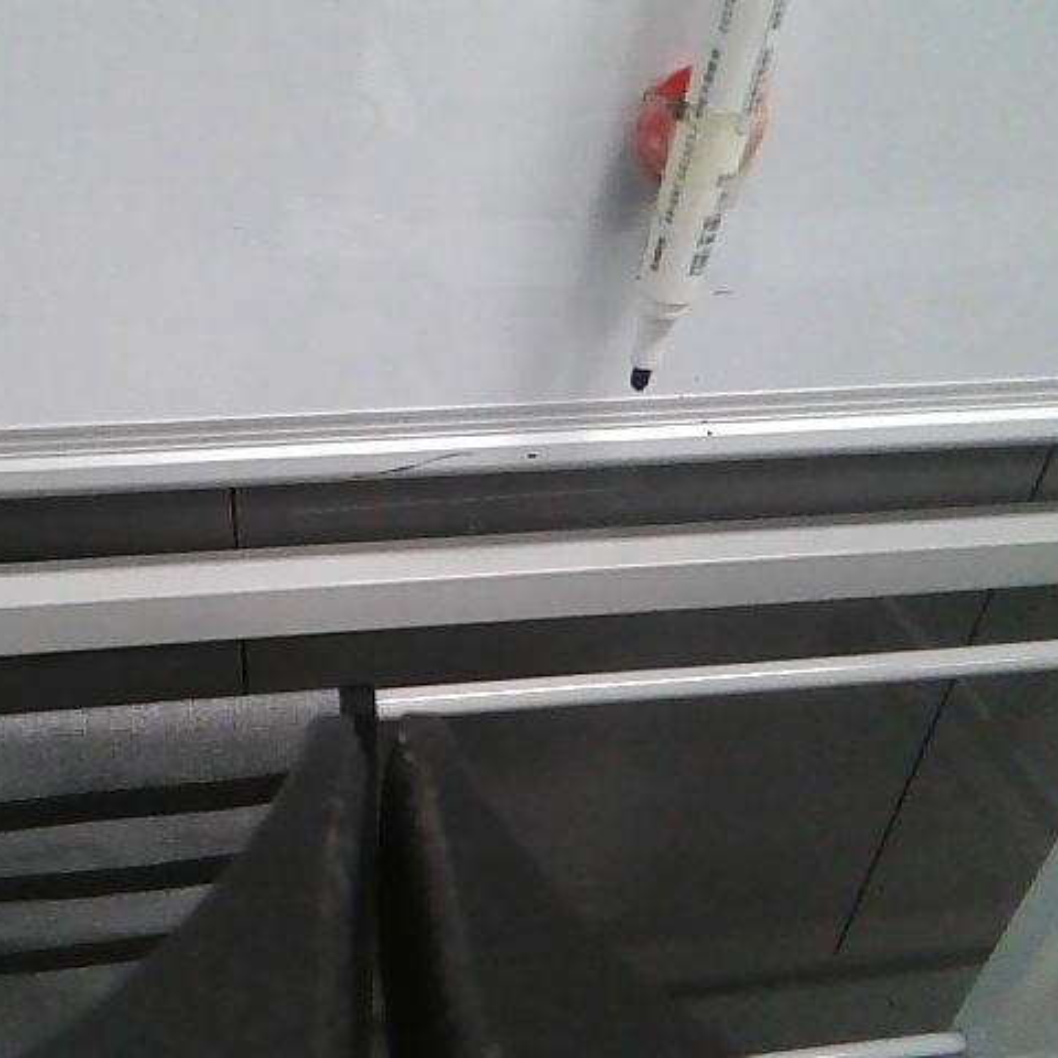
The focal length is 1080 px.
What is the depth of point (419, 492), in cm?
30.7
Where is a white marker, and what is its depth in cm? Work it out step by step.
Pixel: (710, 153)
Edges: (665, 182), (729, 200)
Size in pixels = √((729 − 665)² + (200 − 182)²) = 66 px
True size ≈ 1.4 cm
Depth = focal length × true size ÷ size in pixels = 1080 × 1.4 ÷ 66 = 22.9 cm
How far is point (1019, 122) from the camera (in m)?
0.263
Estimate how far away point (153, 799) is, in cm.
35.5
